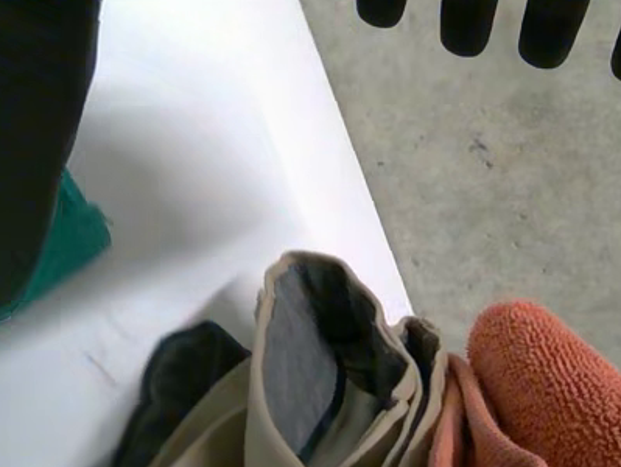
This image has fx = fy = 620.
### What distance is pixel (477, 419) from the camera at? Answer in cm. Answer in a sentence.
Looking through the camera, pixel (477, 419) is about 16.8 centimetres away.

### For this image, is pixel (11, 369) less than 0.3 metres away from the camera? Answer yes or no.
Yes.

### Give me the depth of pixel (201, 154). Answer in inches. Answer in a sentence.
From the viewpoint of this photo, pixel (201, 154) is 12.3 inches away.

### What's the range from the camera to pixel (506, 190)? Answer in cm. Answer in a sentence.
Pixel (506, 190) appears at a camera distance of 53.1 centimetres.

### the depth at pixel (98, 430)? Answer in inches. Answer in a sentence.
From the viewpoint of this photo, pixel (98, 430) is 7.9 inches away.

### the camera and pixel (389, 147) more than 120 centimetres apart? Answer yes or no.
No.

